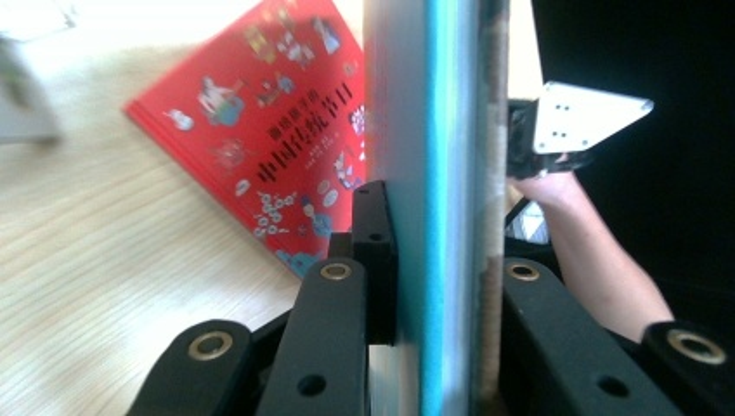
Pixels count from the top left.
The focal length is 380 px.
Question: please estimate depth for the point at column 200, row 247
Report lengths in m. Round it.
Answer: Approx. 0.27 m.

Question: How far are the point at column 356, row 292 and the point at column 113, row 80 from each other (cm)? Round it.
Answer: Approx. 24 cm.

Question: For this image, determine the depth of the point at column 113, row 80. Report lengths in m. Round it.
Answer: Approx. 0.23 m.

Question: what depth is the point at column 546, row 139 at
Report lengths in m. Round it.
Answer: Approx. 0.31 m.

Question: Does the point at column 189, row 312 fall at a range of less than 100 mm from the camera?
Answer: No.

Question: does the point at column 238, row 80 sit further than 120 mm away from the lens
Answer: Yes.

